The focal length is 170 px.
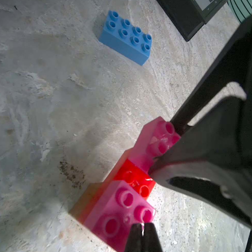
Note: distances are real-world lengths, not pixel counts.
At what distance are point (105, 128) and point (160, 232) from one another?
123 mm

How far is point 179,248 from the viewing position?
0.620 feet

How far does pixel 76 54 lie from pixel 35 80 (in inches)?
2.09

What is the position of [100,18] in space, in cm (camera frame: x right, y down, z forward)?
(-3.1, -13.0, 23.1)

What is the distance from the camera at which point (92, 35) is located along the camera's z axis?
21.8cm

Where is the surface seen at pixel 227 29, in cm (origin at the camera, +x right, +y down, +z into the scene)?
(23.9, -21.2, 39.1)

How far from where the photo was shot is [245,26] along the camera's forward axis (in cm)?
7.5

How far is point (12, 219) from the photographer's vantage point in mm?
141

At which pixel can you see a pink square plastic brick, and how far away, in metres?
(119, 216), 0.099 metres

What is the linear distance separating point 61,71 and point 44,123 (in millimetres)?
55

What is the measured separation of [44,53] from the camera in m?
0.188

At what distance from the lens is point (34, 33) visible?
0.189 metres

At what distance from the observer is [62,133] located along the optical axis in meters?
0.173

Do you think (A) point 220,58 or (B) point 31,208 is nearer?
(A) point 220,58

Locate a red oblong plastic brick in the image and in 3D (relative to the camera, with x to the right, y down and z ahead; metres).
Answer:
[136, 181], at (0.008, 0.037, 0.120)

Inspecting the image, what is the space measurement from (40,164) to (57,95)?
6.4 cm

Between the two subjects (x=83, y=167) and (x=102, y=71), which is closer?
(x=83, y=167)

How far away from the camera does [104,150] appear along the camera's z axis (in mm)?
185

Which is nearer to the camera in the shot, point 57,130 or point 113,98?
point 57,130
